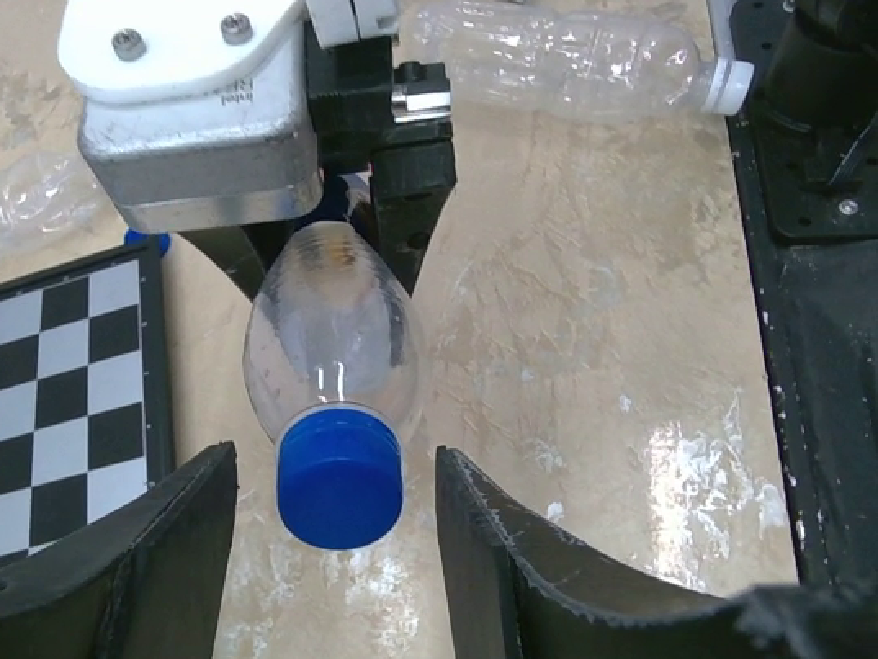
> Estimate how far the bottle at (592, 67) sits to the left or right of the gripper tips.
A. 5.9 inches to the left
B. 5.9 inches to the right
B
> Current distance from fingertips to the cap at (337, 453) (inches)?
0.7 inches.
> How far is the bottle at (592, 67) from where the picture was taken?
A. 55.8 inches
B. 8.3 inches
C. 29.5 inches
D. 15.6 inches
D
